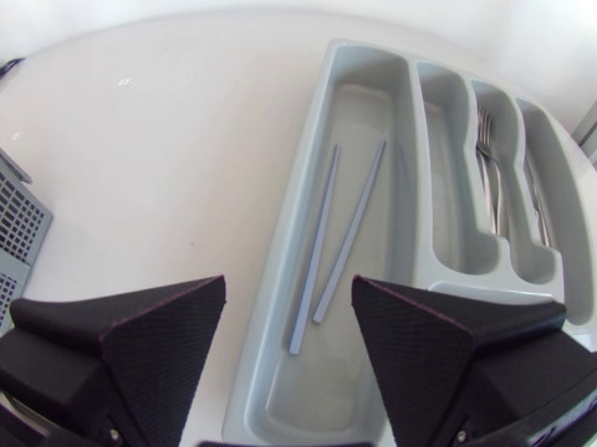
How far back from the lens is the spot at [336, 179], in cm?
23.3 centimeters

How far back from the lens is the organizer @ [333, 56], in cm?
23.9 centimeters

How far back from the lens is the spot at [506, 67], in cm?
42.9 centimeters

How far back from the lens is the spot at [522, 225], in cm?
19.8 centimeters

